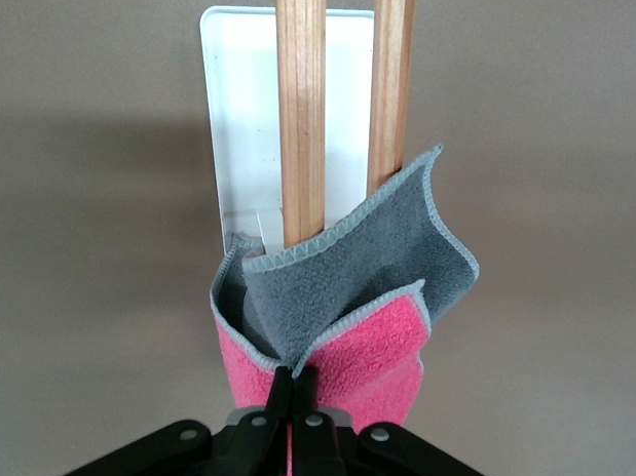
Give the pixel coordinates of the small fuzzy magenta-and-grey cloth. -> 343,307
